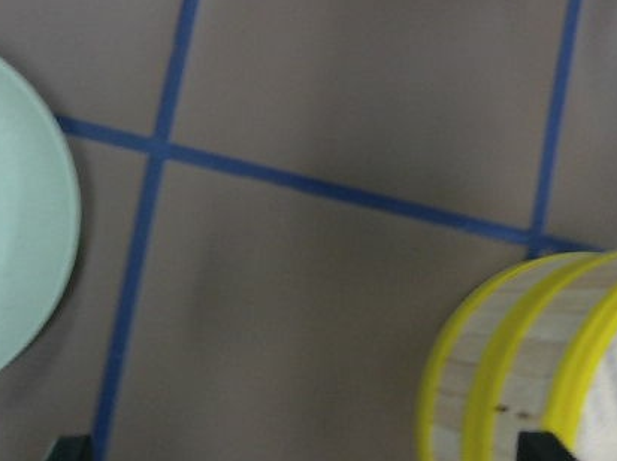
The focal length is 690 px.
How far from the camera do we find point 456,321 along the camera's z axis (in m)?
0.423

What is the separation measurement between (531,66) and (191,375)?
292mm

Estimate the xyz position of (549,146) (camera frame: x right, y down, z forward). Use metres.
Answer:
(0.155, -0.055, 0.462)

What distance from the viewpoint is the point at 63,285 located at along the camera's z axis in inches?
13.42

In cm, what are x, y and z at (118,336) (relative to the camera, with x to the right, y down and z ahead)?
(-10.3, 5.8, 37.2)

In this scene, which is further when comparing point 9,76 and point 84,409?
point 84,409

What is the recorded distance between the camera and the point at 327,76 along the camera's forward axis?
1.369ft

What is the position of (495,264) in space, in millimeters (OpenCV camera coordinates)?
(116, 21, 445)

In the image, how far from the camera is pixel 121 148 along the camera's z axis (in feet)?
1.237

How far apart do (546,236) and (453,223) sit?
0.065m

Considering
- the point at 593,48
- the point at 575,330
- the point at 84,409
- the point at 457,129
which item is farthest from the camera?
the point at 593,48

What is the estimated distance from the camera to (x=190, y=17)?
15.49 inches

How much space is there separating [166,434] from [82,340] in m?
0.069

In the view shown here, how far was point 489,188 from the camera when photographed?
0.446 meters

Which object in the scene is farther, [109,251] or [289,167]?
[289,167]

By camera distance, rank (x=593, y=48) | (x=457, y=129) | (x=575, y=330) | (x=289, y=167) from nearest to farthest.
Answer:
(x=575, y=330) < (x=289, y=167) < (x=457, y=129) < (x=593, y=48)

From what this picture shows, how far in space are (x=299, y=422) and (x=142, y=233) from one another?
140mm

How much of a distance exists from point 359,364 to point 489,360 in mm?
78

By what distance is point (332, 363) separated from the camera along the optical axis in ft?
1.339

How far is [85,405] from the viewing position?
1.196 feet

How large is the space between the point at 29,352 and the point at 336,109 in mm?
223

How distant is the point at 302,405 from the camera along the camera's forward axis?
401 mm

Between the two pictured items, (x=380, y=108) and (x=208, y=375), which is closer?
(x=208, y=375)
